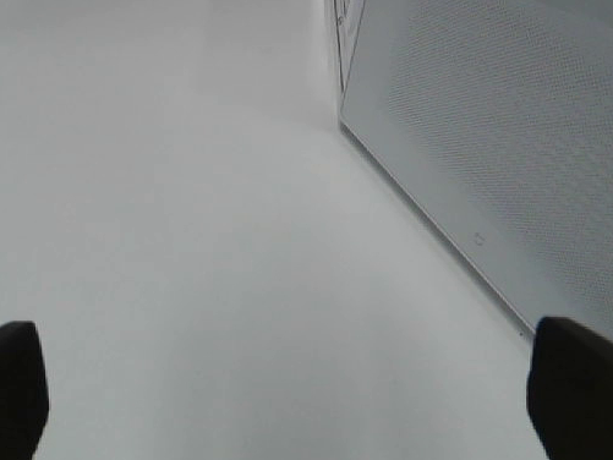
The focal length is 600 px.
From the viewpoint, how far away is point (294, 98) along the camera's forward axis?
1.658 feet

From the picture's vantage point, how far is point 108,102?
1.568 feet

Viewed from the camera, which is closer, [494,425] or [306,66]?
[494,425]

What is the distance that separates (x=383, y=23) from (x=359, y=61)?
4.4 cm

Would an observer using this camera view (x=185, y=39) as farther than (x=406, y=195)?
Yes

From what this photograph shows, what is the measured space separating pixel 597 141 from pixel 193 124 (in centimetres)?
28.9

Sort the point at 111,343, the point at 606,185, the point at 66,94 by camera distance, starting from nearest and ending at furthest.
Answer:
the point at 606,185, the point at 111,343, the point at 66,94

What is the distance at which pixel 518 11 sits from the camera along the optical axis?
0.320 m

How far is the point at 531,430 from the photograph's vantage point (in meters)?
0.336

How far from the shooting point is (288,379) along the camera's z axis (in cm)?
33.9

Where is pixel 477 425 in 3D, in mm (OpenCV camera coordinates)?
(92, 105, 334)

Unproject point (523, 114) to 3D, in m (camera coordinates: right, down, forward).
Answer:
(0.119, -0.064, 0.335)

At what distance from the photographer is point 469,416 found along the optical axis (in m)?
0.337

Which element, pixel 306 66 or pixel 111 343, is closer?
pixel 111 343

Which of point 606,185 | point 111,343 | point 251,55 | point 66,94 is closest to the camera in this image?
point 606,185

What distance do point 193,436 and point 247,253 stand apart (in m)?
0.121

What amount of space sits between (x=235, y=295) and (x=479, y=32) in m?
0.212

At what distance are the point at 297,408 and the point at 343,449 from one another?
31 mm

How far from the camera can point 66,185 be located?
16.34 inches

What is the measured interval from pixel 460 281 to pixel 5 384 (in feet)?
1.069

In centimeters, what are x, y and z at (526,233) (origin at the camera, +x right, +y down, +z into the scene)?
(12.9, 0.2, 36.2)

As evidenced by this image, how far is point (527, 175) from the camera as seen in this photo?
34.5 cm

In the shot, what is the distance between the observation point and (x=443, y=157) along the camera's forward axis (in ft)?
1.344
